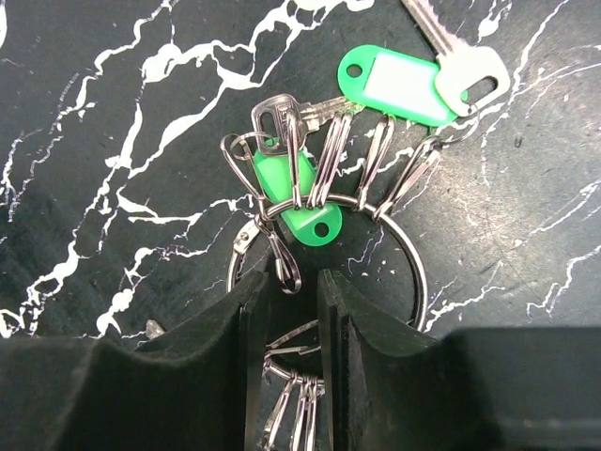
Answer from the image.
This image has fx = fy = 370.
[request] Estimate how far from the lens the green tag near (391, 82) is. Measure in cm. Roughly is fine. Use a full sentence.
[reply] In camera coordinates, the green tag near (391, 82) has a depth of 14 cm.
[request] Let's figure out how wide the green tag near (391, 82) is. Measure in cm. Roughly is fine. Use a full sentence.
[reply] The real width of the green tag near (391, 82) is roughly 2 cm.
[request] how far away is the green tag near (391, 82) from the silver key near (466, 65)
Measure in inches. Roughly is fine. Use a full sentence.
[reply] The segment joining the silver key near (466, 65) and the green tag near (391, 82) has a length of 1 in.
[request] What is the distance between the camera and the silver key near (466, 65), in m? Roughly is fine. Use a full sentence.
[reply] The camera sees the silver key near (466, 65) at a depth of 0.13 m.
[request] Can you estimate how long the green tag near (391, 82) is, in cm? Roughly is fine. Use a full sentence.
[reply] In the real world, the longest dimension of the green tag near (391, 82) is about 4 cm.
